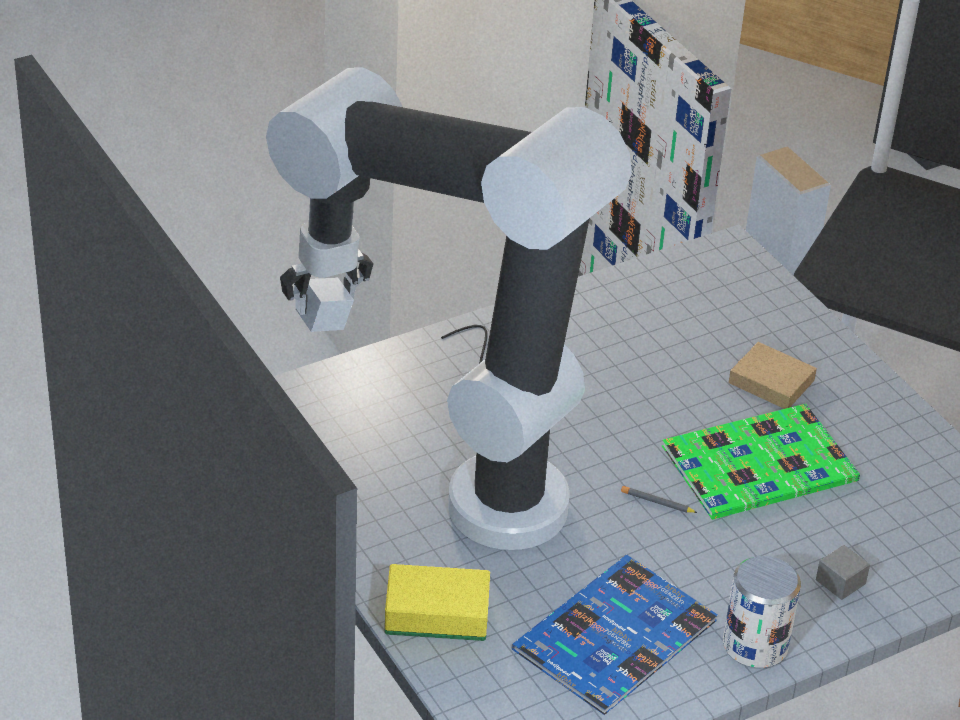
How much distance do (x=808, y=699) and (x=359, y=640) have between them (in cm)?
75.3

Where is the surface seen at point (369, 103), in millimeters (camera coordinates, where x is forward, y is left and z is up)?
(2510, 122, 284)

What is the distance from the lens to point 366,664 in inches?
148.37

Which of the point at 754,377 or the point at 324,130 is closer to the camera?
the point at 324,130

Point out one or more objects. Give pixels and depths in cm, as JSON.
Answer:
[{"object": "pen", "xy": [657, 499], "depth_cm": 272.0}, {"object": "can", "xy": [761, 611], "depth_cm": 246.7}]

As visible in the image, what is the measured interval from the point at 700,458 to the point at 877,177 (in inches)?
58.09

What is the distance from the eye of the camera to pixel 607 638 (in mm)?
2541

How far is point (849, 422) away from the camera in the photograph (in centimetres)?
285.3

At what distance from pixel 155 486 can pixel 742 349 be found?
88.5cm

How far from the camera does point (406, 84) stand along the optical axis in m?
3.786

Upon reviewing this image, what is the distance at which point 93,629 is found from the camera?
2.872 m

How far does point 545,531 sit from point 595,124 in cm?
53.5

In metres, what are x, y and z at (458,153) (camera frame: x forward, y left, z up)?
(2.398, 0.023, 0.218)

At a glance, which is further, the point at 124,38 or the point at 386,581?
the point at 124,38

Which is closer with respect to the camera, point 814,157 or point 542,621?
point 542,621

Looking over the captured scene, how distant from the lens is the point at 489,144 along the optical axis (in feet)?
7.807

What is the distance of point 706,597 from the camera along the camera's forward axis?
2610 mm

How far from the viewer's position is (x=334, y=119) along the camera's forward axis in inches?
98.21
